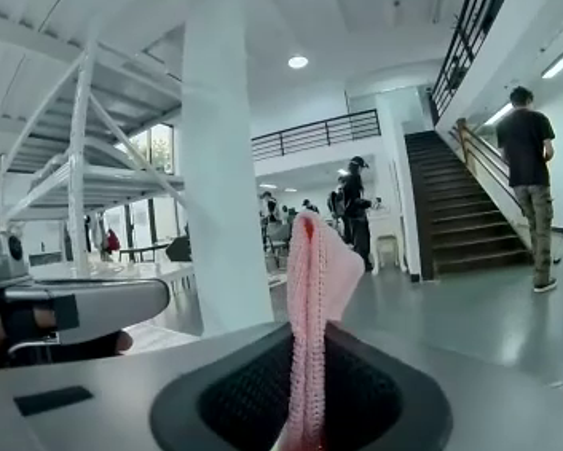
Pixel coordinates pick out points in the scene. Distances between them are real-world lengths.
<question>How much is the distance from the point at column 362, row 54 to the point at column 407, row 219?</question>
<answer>15.8 ft</answer>
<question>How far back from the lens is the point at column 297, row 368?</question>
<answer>0.3 ft</answer>
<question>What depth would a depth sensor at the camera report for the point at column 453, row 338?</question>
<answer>4.4 ft</answer>
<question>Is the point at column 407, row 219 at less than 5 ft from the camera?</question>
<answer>No</answer>
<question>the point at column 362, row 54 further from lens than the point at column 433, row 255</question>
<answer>Yes</answer>
